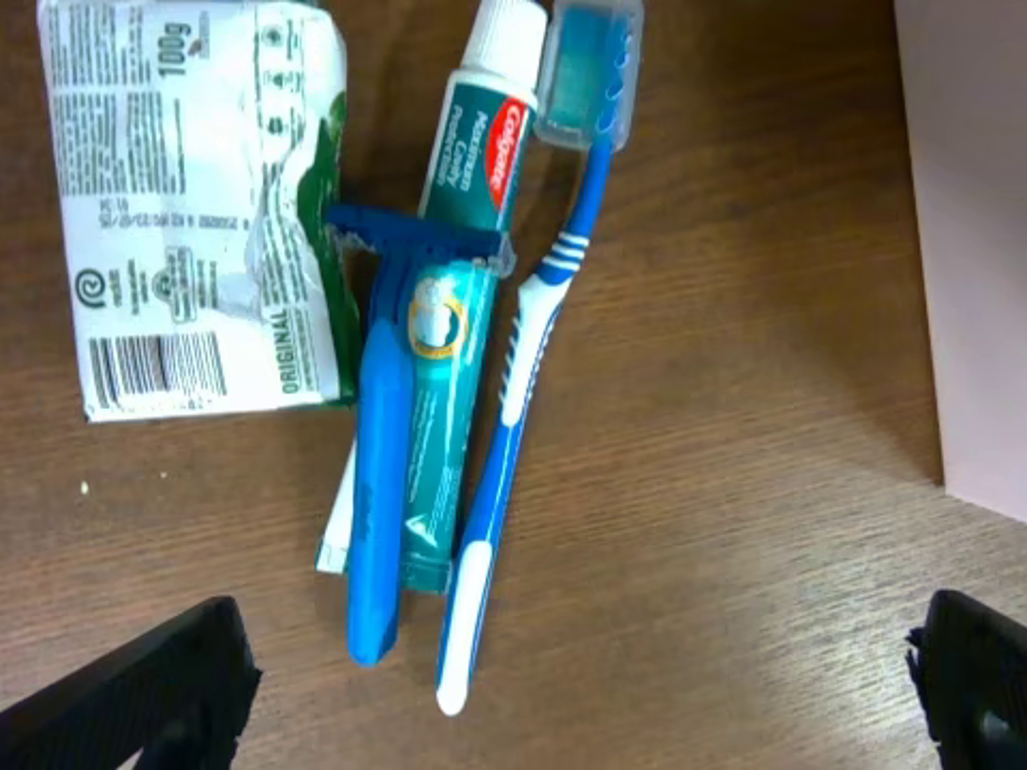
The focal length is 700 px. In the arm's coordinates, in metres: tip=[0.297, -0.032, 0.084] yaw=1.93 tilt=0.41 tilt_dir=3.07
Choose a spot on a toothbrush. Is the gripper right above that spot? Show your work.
Toothbrush: at (595, 108)
Where the gripper would land: (521, 481)
Error right in the image ≈ 0.015 m
Error up in the image ≈ 0.095 m
Image right, in the arm's axes = (cos(yaw), sin(yaw)) = (cos(1.93), sin(1.93)) = (-0.352, 0.936)
Image up, in the arm's axes = (-sin(yaw), cos(yaw)) = (-0.936, -0.352)
Move = error right × image right + error up × image up = 0.015 × (-0.352, 0.936) + 0.095 × (-0.936, -0.352) = (-0.094, -0.019) m
Goal = tip + move = (0.297, -0.032) + (-0.094, -0.019) = (0.203, -0.051) m
Length of the move = √((-0.094)² + (-0.019)²) = 0.096 m
Lined up (within 0.02 m)? 0.096 ≥ 0.02, so no
